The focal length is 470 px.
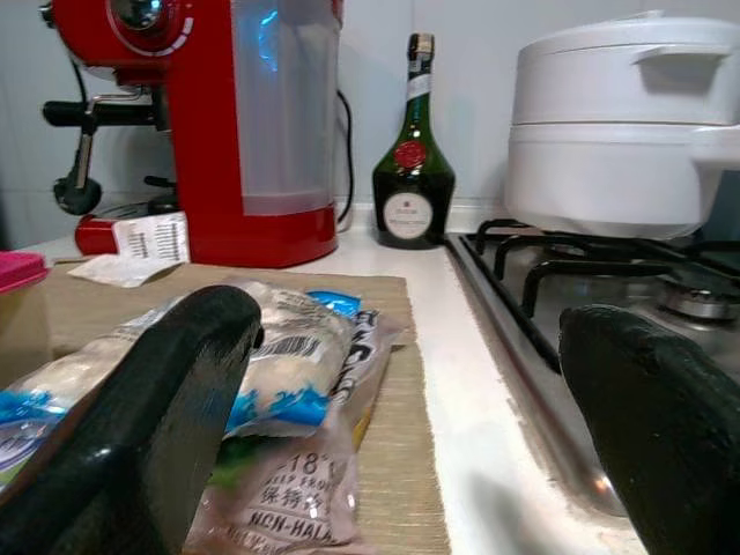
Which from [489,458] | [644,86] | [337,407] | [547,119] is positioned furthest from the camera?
[547,119]

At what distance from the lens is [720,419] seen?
6.0 centimetres

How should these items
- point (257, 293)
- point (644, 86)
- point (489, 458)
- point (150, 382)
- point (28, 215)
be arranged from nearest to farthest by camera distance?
point (150, 382), point (489, 458), point (257, 293), point (644, 86), point (28, 215)

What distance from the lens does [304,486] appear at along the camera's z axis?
0.124 meters

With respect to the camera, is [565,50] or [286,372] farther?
[565,50]

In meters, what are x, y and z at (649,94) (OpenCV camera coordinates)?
(0.221, -0.138, 0.363)

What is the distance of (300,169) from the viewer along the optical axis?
1.477 ft

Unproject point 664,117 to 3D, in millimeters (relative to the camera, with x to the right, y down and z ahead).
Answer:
(234, -121, 366)

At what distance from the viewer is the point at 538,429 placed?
198 mm

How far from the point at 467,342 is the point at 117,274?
0.299 meters

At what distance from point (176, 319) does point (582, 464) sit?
0.154 metres

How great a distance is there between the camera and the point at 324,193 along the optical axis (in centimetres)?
49.1

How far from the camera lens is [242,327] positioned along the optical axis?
0.292ft

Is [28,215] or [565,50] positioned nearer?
[565,50]

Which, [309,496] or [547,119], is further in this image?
[547,119]

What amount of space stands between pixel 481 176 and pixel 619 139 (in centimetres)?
24.7

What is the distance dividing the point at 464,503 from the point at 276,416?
3.02 inches

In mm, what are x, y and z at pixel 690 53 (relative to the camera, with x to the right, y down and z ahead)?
(238, -159, 341)

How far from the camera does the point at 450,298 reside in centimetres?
37.5

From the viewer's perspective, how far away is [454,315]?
338 mm

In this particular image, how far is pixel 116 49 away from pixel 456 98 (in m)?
0.383

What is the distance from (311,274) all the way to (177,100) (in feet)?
0.648

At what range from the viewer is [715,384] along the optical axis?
6.4cm
